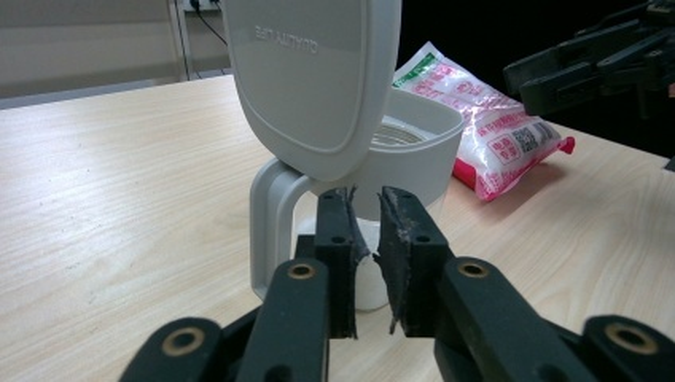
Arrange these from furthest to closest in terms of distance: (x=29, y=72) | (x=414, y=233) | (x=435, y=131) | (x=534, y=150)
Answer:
(x=29, y=72) → (x=534, y=150) → (x=435, y=131) → (x=414, y=233)

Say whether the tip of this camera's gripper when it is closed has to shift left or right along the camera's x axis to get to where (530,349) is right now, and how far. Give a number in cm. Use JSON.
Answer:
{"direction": "right", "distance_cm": 1.9}

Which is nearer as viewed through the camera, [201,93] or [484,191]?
[484,191]

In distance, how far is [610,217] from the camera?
0.289 meters

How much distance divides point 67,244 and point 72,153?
0.451 ft

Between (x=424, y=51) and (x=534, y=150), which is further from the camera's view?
(x=424, y=51)

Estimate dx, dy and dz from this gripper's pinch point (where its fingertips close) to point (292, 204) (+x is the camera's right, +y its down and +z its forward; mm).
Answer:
(-28, -2, 22)

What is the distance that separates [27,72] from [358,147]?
1.712m

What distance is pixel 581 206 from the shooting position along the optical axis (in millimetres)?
300

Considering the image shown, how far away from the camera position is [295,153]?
0.438ft

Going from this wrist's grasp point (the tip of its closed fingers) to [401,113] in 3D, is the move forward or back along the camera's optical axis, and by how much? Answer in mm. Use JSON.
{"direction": "forward", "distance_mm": 79}

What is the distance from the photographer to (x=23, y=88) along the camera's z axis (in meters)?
1.302

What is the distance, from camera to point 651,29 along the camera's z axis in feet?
0.745

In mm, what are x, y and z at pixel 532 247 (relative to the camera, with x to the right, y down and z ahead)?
(142, 41, 251)

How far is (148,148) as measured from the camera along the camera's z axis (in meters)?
0.335

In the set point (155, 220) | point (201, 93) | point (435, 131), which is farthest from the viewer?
point (201, 93)

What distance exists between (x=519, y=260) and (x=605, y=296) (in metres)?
0.052

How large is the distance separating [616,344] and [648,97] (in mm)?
231

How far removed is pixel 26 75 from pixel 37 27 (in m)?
0.184

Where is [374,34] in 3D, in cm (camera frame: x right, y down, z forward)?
(0.9, -4.0, 8.8)

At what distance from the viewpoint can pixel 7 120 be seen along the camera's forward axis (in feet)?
1.209

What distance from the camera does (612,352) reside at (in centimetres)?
5.1

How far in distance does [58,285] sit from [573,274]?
319 mm

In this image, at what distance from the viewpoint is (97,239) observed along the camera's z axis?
228mm

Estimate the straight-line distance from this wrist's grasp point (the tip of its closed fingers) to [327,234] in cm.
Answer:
3.5

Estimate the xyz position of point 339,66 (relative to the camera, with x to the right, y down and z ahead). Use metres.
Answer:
(0.001, -0.036, 0.100)

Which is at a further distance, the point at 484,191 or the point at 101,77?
the point at 101,77
